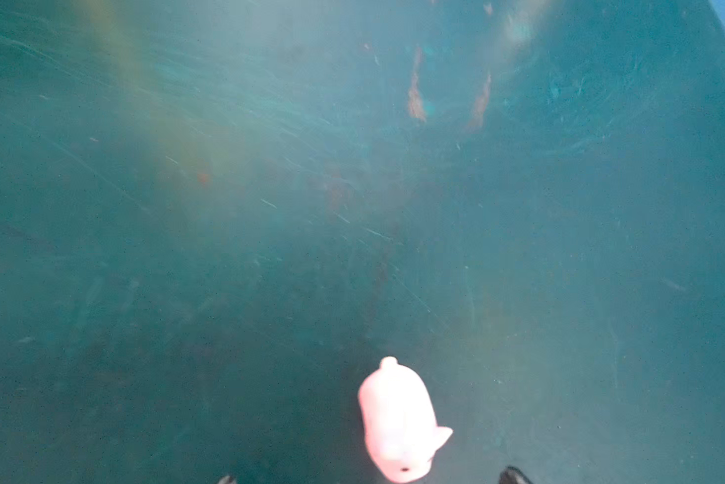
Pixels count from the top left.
Advance the TCP 0.7 inches along its approach direction: would it remain short of the small pink soft-plastic pig at pixel (406, 435)?
[A] No
[B] Yes
Answer: B
Need to know: does aligning with the small pink soft-plastic pig at pixel (406, 435) require a leftward move of the jaws?
[A] Yes
[B] No
Answer: B
